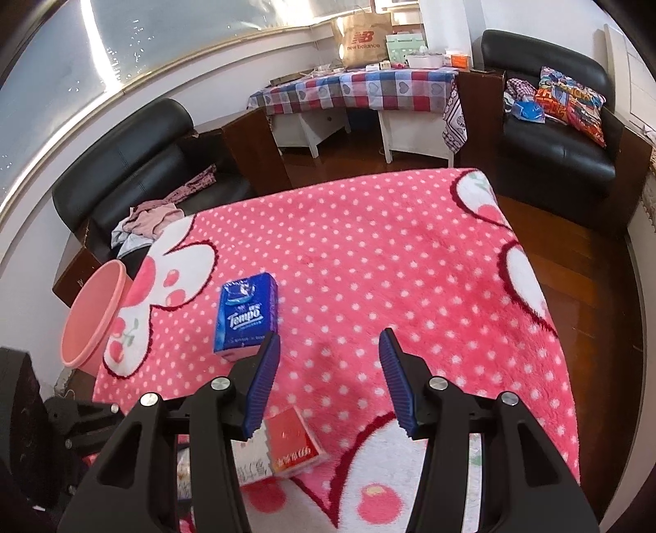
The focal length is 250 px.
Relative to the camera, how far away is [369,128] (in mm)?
1699

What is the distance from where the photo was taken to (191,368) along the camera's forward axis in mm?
212

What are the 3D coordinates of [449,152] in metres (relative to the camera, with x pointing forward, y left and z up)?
(1.020, -0.578, 0.566)

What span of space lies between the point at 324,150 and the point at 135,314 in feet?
5.30

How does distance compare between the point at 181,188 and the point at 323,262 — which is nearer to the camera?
the point at 323,262

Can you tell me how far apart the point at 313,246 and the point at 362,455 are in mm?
209

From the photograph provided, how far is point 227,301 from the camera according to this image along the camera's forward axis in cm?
21.9

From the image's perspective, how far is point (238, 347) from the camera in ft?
0.62

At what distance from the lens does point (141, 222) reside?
2.367 feet

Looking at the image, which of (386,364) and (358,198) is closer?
(386,364)

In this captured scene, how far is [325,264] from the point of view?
25.5 cm

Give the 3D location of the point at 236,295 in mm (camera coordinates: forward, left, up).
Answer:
(220, 85, -23)

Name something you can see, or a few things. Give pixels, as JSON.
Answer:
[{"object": "brown paper bag", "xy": [363, 39]}]

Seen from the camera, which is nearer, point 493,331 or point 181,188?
point 493,331

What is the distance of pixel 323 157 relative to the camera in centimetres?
153.7

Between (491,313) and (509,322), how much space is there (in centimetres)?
1.8

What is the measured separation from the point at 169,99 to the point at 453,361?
4.850ft

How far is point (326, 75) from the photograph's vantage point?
110.6 centimetres
